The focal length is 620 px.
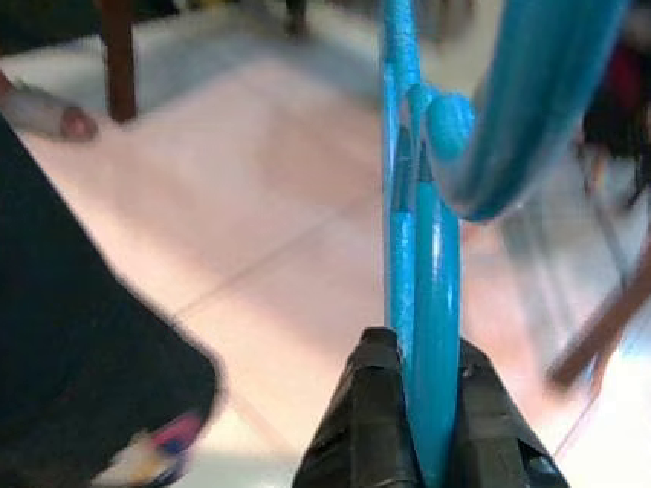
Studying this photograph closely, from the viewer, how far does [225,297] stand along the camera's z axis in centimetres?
101.1

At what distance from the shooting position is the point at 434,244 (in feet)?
0.253

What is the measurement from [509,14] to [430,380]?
0.041m

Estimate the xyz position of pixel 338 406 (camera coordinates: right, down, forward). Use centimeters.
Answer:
(0.2, 2.2, 8.2)

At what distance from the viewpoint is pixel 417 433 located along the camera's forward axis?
0.239 ft

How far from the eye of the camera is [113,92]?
121.2 centimetres

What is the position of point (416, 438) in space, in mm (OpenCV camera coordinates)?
(11, 23, 73)

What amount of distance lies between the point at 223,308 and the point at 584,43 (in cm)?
96.6

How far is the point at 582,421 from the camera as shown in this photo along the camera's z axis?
0.957m

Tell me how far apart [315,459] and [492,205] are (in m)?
0.038

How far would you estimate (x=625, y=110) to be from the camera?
0.845 meters

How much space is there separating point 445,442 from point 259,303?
94.9 cm

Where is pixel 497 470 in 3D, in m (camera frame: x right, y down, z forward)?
(0.019, 0.025, 0.067)

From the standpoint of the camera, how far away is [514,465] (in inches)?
2.67

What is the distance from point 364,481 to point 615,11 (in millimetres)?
51

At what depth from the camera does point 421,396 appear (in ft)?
0.242

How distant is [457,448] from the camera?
7.1cm
